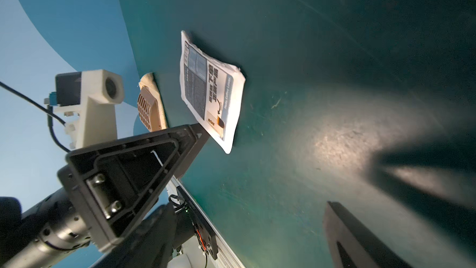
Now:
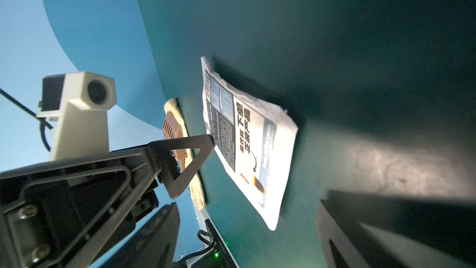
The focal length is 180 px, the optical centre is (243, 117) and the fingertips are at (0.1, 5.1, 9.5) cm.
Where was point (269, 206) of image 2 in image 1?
[226, 138]
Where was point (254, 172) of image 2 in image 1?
[218, 114]
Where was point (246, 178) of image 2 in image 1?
[212, 121]
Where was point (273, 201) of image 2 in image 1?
[229, 133]
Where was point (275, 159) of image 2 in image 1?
[232, 101]
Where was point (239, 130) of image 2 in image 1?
[209, 85]
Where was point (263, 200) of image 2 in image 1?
[223, 134]
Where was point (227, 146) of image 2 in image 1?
[199, 100]
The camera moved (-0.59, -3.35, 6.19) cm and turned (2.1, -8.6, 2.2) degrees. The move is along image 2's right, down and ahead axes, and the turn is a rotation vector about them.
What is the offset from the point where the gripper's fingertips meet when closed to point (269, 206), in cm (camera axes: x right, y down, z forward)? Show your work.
Match in image 1: (226, 138)
Lens distortion: small
With the camera's turn undone = (226, 138) rotated by (-2.1, 8.6, -2.2) degrees = (254, 145)
Disparity in y = 145 - 206 = -61 px
Pixels from centre = 145 - 117 = 28 px
Depth = (focal length · move down - pixels from centre · move ahead) / disparity = (180 · (-3.35) - 28 · 6.19) / (-61) = (-603 - 173.32) / (-61) = -776.32 / (-61) = 12.7 cm
Right of the camera ≈ 1.8 cm
Down from the camera ≈ 5.8 cm
Offset = (right, down, depth) - fingertips = (1.8, 5.8, 12.7) - (0.1, 5.1, 9.5) = (1.7, 0.7, 3.2) cm
Between the fingers? no
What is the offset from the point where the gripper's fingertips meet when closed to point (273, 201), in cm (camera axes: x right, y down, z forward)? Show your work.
Match in image 1: (229, 133)
Lens distortion: small
With the camera's turn undone = (229, 133) rotated by (-2.1, 8.6, -2.2) degrees = (257, 140)
Disparity in y = 140 - 201 = -61 px
Pixels from centre = 140 - 117 = 23 px
Depth = (focal length · move down - pixels from centre · move ahead) / disparity = (180 · (-3.35) - 23 · 6.19) / (-61) = (-603 - 142.37) / (-61) = -745.37 / (-61) = 12.2 cm
Right of the camera ≈ 2.0 cm
Down from the camera ≈ 5.3 cm
Offset = (right, down, depth) - fingertips = (2.0, 5.3, 12.2) - (0.1, 5.1, 9.5) = (1.9, 0.2, 2.7) cm
Between the fingers? no
